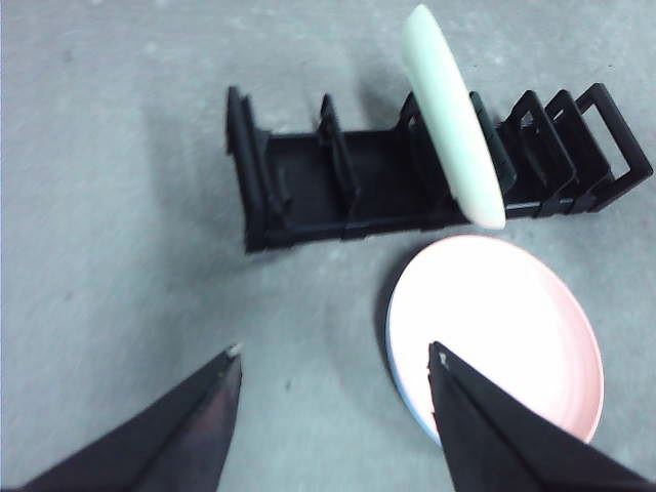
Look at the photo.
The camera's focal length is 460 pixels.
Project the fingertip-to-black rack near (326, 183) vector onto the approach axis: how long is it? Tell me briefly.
About 34.2 centimetres, forward only.
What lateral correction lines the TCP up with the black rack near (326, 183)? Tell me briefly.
I'd say 1.0 centimetres to the left.
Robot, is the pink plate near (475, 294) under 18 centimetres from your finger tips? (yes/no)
No.
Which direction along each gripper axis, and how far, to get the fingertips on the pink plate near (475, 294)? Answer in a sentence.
Move 13.2 centimetres to the right, 12.7 centimetres down and 29.5 centimetres forward.
